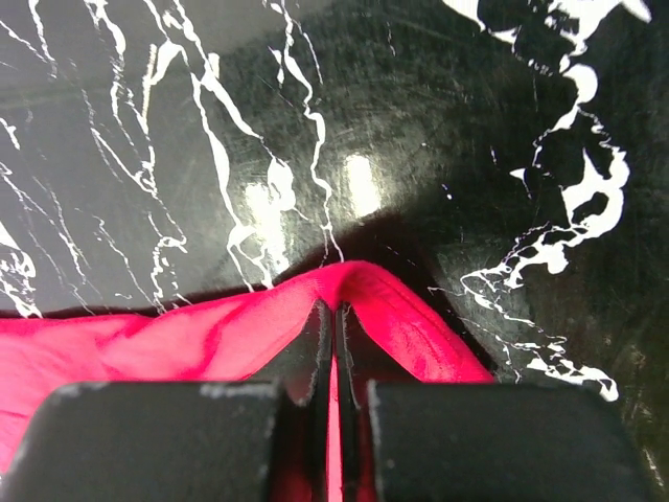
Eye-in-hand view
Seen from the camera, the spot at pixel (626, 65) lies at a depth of 10.2cm.
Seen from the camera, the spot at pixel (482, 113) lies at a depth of 12.0cm.
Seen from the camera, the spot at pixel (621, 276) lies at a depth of 12.7cm.
